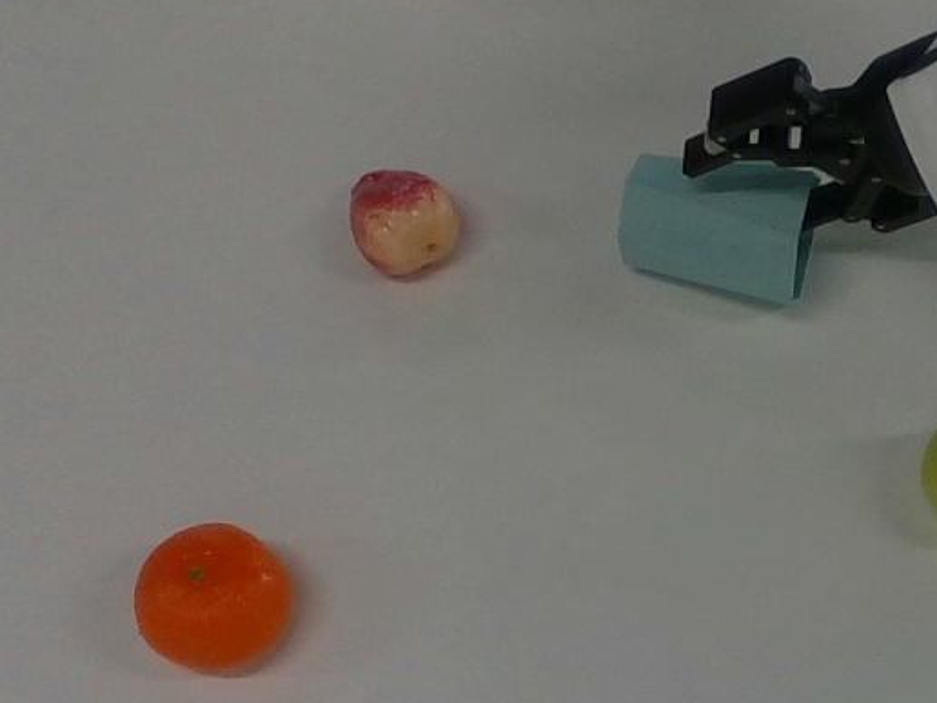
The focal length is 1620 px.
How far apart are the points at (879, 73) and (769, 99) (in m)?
0.056
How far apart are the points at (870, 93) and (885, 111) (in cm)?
1.4
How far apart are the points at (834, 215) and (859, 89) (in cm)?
12.0
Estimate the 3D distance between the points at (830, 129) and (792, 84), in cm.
3.5
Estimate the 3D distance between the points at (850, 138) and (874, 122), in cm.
3.2
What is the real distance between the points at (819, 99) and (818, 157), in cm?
3.5
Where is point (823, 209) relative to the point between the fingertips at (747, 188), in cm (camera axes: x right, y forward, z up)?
4.4, 1.0, -1.1
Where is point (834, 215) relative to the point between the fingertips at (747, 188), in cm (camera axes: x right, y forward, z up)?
5.0, 0.2, -1.5
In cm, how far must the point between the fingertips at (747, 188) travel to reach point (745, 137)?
7.0
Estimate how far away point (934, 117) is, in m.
0.722
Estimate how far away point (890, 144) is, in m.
0.801
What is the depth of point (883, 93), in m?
0.798
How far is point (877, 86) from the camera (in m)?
0.802
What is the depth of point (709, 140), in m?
0.865
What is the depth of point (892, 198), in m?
0.920
